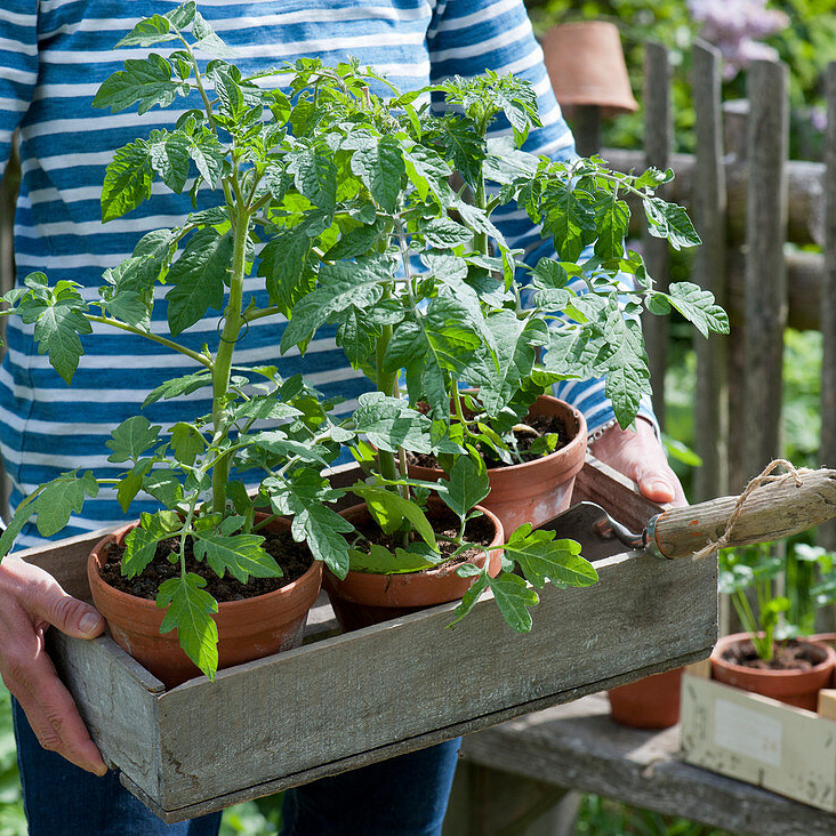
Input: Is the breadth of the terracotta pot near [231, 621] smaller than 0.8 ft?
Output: Yes.
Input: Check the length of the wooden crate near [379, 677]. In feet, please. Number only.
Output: 1.5
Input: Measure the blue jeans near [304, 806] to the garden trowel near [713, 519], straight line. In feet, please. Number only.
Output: 1.9
